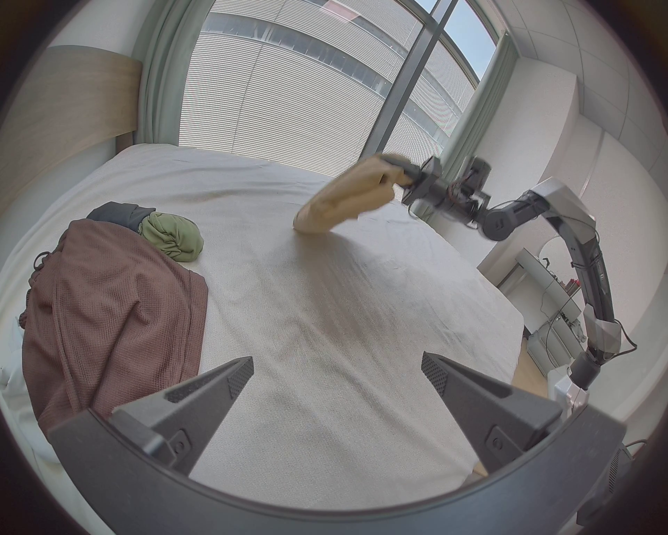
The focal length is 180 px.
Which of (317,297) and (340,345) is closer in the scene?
(340,345)

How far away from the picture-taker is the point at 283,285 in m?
0.31

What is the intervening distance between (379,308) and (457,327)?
24.5cm

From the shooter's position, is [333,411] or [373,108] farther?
[373,108]

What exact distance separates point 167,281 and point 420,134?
194.6 cm

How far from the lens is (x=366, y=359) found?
10.11 inches

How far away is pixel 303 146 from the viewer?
1.13 metres

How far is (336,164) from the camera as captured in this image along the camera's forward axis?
133.5cm

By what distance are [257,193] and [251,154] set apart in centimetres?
77.3

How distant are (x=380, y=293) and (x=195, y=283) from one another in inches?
13.88

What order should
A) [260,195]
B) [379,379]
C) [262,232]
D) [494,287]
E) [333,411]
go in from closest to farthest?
[333,411]
[379,379]
[262,232]
[260,195]
[494,287]

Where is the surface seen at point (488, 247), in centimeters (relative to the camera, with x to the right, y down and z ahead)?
(163.2, -22.0, 152.8)

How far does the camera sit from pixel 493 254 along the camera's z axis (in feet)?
5.43

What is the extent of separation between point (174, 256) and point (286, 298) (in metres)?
0.20

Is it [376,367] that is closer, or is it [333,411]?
[333,411]

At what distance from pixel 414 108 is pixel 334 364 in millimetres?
1846

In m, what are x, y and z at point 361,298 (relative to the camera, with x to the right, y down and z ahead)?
(0.056, 0.062, 0.358)

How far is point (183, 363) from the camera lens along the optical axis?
0.475ft

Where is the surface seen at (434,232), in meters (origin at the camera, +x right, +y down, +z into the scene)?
(0.692, -0.243, 1.139)

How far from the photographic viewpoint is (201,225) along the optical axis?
325mm

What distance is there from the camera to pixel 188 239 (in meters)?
0.25

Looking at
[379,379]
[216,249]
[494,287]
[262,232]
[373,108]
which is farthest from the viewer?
[373,108]

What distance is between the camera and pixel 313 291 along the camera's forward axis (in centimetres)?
32.3
